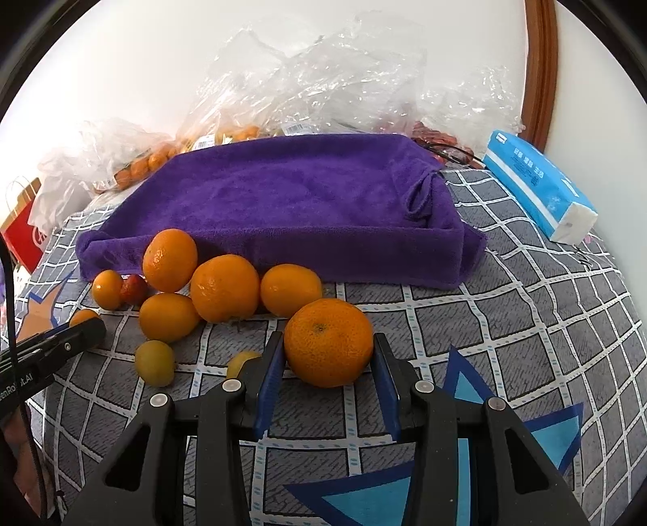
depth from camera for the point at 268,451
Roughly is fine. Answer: Around 0.09 m.
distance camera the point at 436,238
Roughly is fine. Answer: It's roughly 0.14 m from the lens.
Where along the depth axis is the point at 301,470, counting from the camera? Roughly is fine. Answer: I'd estimate 0.08 m.
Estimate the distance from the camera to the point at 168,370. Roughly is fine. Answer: It's roughly 0.11 m from the lens.
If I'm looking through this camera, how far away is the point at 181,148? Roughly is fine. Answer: It's roughly 0.36 m from the lens.
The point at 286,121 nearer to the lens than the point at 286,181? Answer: No.
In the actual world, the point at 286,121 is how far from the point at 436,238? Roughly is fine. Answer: ~0.29 m
